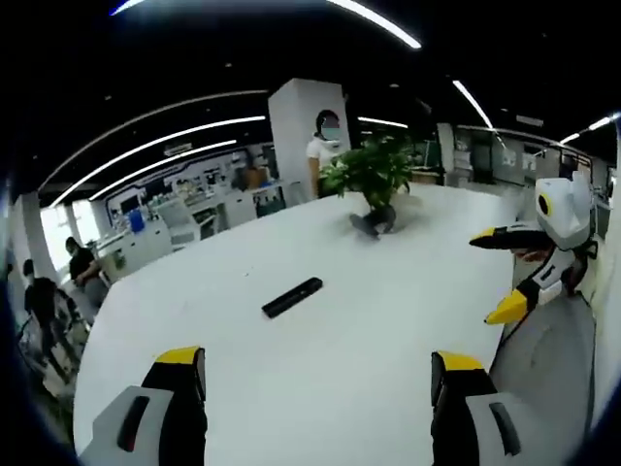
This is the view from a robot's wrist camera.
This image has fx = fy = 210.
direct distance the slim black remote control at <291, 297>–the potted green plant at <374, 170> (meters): 0.5
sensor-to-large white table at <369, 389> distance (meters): 0.2
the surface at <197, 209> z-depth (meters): 2.2
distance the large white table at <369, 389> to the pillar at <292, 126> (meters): 3.0
